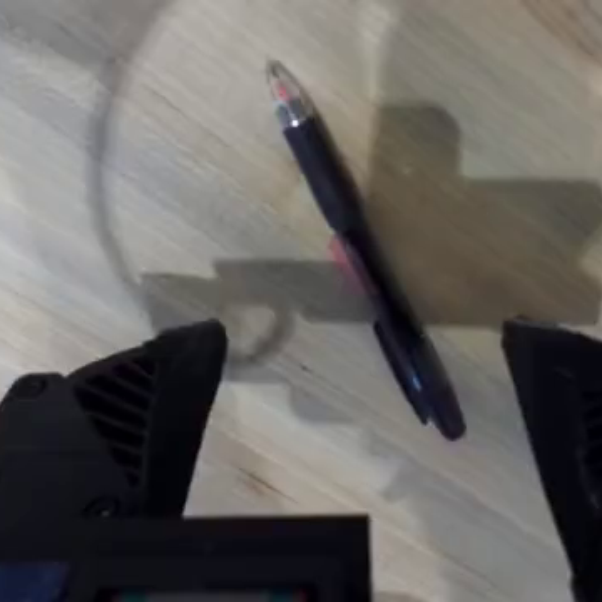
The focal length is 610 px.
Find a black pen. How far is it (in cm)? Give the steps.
Pixel: (407, 345)
Endpoints: (270, 62), (451, 439)
Size in the image = sqrt((451 - 270)^2 + (439 - 62)^2) = 418 px
Physical size: about 14.3 cm
Distance = focal length * physical size / size in the image = 610 * 14.3 / 418 = 20.9 cm
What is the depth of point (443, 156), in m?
0.184
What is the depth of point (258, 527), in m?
0.103
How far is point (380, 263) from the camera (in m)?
0.200
